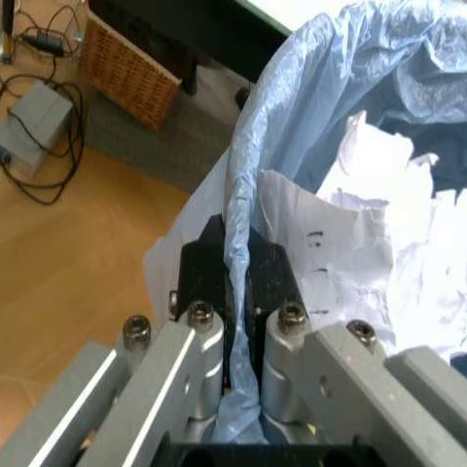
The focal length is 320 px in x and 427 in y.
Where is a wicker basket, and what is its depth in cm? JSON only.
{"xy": [112, 63], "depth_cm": 93.6}
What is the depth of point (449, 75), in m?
0.143
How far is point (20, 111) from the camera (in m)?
0.938
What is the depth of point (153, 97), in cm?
99.6
